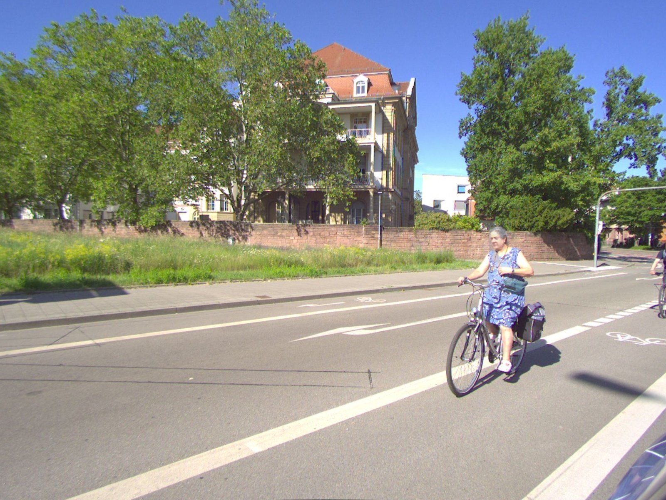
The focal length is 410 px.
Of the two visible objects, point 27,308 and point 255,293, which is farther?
point 255,293

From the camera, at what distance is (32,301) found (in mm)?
8570

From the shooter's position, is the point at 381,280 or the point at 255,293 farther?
the point at 381,280

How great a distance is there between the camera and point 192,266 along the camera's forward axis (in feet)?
44.2

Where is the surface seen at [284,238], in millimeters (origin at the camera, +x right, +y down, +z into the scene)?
(-3747, -880, 32248)

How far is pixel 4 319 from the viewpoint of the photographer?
7.10 metres

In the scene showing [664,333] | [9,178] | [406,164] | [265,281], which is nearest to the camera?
[664,333]

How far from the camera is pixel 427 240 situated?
3093 cm

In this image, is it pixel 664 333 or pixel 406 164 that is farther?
pixel 406 164

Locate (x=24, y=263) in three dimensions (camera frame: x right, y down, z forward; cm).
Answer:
(-822, 33, 1090)

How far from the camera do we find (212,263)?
14.4m

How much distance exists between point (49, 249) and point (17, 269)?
2.49 metres

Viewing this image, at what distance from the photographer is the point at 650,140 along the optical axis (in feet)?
99.9

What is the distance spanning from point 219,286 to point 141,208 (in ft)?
91.9

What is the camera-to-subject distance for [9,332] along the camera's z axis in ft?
21.8

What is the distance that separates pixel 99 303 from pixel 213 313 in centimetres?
244

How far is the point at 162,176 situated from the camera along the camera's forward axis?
28715mm

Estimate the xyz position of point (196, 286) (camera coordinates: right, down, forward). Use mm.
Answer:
(-3813, 970, 11528)

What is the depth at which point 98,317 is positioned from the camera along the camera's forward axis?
7.80 meters

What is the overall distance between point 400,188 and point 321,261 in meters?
35.6

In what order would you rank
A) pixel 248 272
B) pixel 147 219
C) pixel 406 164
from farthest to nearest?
pixel 406 164, pixel 147 219, pixel 248 272

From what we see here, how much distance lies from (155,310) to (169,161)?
2214cm

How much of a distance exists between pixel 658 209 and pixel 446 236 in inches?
2702
